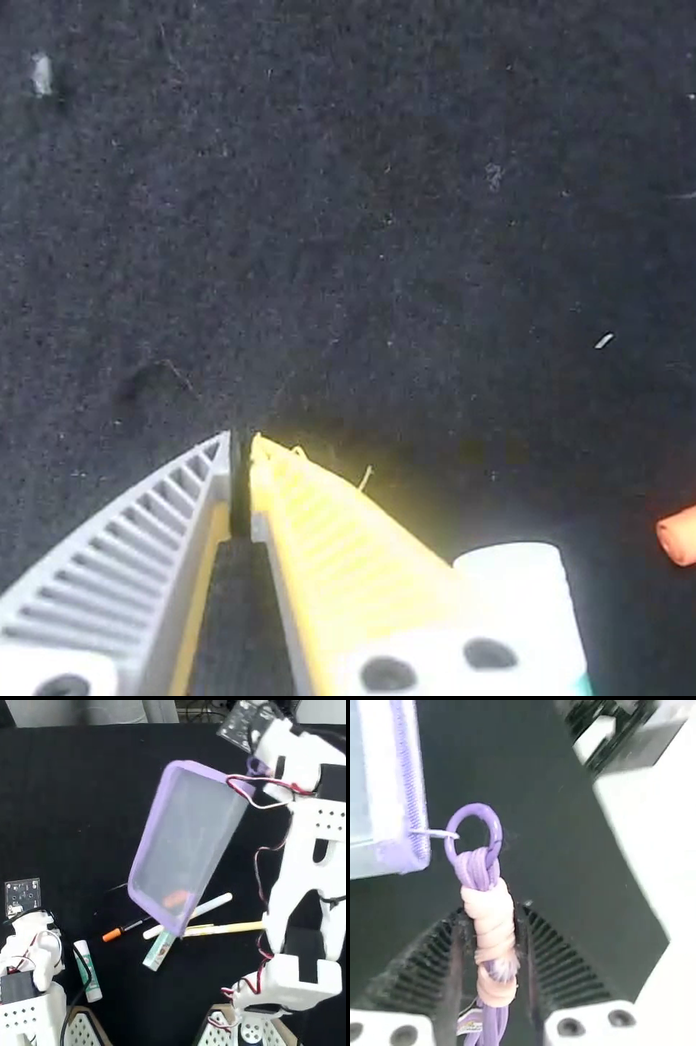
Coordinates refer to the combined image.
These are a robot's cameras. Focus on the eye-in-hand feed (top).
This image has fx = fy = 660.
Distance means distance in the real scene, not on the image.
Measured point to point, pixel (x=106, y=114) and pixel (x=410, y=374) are 0.084 metres apart.
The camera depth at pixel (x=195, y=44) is 0.139 metres.
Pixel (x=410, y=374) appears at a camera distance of 0.136 metres.
